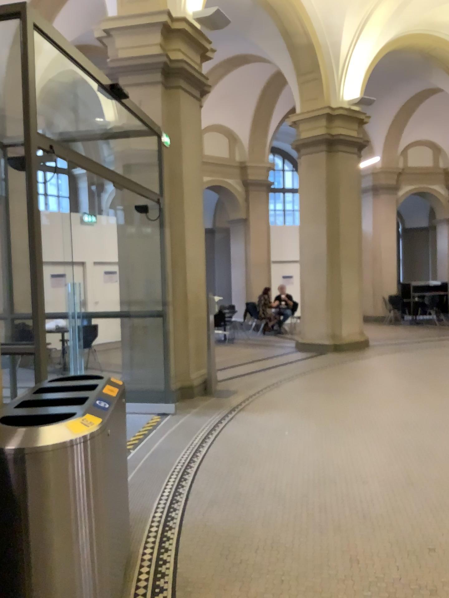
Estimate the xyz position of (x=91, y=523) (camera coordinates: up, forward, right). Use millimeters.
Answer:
(-882, 1970, -523)

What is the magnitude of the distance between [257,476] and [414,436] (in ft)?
5.45

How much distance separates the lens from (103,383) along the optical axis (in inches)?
106

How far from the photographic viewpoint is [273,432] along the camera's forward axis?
4891mm

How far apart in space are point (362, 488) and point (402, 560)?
2.89ft

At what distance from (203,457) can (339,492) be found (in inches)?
48.6

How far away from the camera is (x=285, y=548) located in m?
2.84

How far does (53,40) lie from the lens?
347cm

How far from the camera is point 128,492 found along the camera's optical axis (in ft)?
11.8

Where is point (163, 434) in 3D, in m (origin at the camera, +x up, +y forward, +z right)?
(-1.34, 4.92, -0.60)

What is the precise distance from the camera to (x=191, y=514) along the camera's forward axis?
10.8ft

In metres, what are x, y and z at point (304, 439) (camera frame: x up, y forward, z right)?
(-1.31, 4.66, 0.73)

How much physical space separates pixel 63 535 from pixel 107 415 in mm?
660

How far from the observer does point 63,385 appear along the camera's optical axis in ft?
8.59

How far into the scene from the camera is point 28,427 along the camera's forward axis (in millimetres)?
1919

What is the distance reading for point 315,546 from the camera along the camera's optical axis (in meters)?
2.86
